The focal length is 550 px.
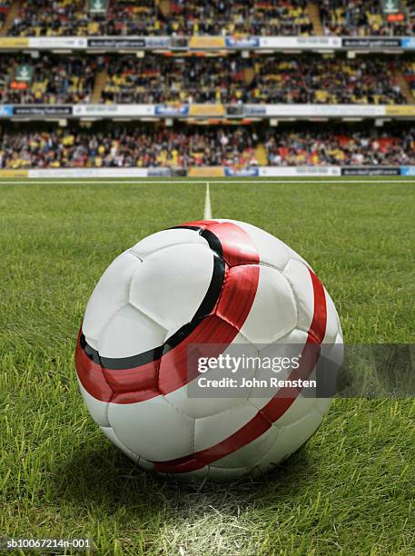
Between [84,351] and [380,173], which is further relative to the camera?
[380,173]

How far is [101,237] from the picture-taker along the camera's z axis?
19.0 ft

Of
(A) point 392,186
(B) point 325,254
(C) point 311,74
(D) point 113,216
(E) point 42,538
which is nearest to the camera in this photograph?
(E) point 42,538

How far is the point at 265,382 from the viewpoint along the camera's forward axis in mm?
1368

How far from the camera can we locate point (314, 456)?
61.9 inches

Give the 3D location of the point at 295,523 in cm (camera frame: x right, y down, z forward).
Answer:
(20, 57, 128)

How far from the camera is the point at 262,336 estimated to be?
1.38 m

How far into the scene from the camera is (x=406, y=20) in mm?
28875

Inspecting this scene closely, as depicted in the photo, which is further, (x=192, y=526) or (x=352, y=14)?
(x=352, y=14)

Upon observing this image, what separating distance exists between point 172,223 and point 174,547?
241 inches

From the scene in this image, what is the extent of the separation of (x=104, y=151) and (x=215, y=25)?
29.1ft

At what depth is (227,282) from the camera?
142 centimetres

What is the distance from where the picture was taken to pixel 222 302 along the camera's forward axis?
139 cm

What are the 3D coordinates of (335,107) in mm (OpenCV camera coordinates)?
(6250, -8311, 26922)

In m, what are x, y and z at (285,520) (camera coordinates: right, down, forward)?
(0.18, 0.57, 1.29)

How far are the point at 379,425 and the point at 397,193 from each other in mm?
12466

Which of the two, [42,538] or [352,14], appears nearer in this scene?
[42,538]

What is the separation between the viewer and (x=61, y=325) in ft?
9.31

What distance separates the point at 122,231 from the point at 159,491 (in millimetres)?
5127

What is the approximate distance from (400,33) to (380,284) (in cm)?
2865

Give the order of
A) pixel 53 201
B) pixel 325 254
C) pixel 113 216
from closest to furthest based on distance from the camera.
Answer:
pixel 325 254 < pixel 113 216 < pixel 53 201

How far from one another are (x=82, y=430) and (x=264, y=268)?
774 millimetres

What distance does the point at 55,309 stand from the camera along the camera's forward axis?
315 cm
